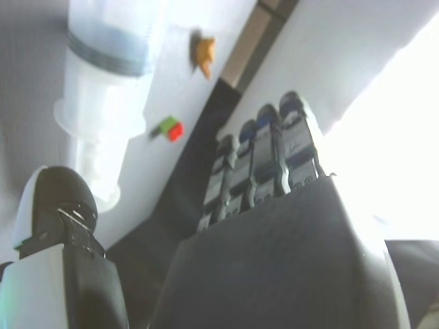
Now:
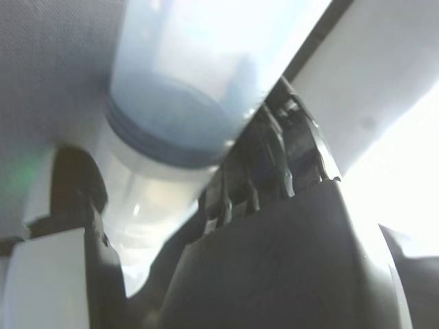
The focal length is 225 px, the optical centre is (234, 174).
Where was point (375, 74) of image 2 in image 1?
[326, 49]
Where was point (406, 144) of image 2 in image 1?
[357, 116]
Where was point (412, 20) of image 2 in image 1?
out of view
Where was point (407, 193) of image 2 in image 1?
[361, 164]
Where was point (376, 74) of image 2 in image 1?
[327, 49]
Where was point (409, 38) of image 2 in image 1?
[353, 15]
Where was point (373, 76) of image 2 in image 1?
[325, 51]
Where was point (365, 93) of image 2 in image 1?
[318, 68]
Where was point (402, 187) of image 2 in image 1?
[356, 158]
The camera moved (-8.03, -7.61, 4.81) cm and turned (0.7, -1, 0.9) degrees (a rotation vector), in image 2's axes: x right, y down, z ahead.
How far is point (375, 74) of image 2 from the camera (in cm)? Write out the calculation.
Match in image 1: (326, 49)
Lens distortion: small
Corrected for the turn = (326, 49) rotated by (-0.7, 1, -0.9) degrees = (328, 50)
Shift in x = 328 - 375 = -47 px
Pixels from centre = 328 - 234 = 94 px
Depth = (focal length * move right - pixels from centre * move ahead) / shift = (225 * (-8.03) - 94 * 4.81) / (-47) = (-1806.75 - 452.14) / (-47) = -2258.89 / (-47) = 48.1 cm
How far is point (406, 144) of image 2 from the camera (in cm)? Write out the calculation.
Match in image 1: (357, 116)
Lens distortion: small
Corrected for the turn = (357, 116) rotated by (-0.7, 1, -0.9) degrees = (361, 116)
Shift in x = 361 - 406 = -45 px
Pixels from centre = 361 - 234 = 127 px
Depth = (focal length * move right - pixels from centre * move ahead) / shift = (225 * (-8.03) - 127 * 4.81) / (-45) = (-1806.75 - 610.87) / (-45) = -2417.62 / (-45) = 53.7 cm
